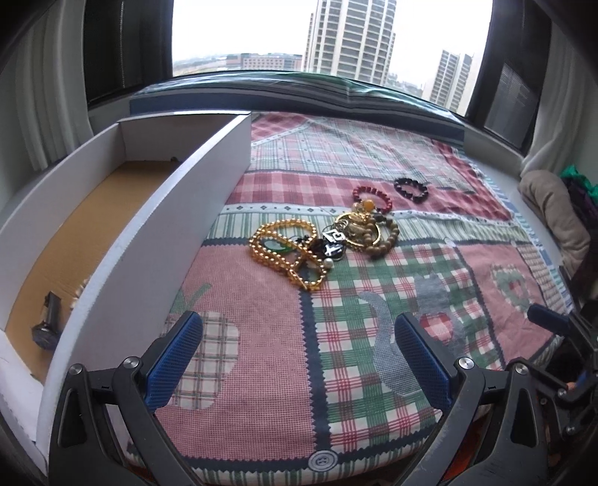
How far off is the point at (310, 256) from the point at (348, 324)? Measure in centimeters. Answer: I'd say 9 centimeters.
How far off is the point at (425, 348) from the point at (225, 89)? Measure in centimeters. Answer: I'd say 73 centimeters.
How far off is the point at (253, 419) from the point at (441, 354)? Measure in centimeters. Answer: I'd say 15 centimeters.
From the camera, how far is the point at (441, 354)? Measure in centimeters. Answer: 7 centimeters, roughly.
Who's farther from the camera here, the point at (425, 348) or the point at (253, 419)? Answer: It would be the point at (253, 419).
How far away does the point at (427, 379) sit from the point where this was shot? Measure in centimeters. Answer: 7 centimeters.
